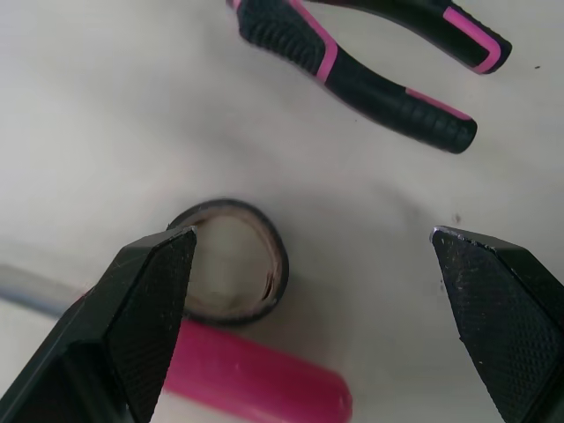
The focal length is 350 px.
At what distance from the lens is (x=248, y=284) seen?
0.112 meters

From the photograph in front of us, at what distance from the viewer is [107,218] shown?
0.114 meters

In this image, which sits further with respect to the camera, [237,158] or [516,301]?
[237,158]

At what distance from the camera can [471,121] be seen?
121 mm

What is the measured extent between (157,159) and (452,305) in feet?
0.336

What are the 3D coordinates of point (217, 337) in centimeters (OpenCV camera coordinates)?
(-1.7, 3.7, 9.7)

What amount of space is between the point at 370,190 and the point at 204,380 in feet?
0.266

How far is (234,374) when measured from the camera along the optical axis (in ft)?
0.306

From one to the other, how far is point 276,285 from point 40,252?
0.077 metres

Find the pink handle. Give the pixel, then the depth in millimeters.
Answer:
(256, 384), 93 millimeters

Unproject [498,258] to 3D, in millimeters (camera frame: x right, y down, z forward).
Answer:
(47, 11, 72)

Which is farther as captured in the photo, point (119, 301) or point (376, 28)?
point (376, 28)

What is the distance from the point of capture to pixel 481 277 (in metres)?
0.077

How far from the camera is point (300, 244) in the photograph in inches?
4.59

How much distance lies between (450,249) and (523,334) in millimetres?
29

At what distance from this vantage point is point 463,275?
0.277 feet

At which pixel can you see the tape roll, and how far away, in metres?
(231, 261), 0.113 metres

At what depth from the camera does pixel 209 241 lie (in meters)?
0.114

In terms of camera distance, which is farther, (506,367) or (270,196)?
(270,196)
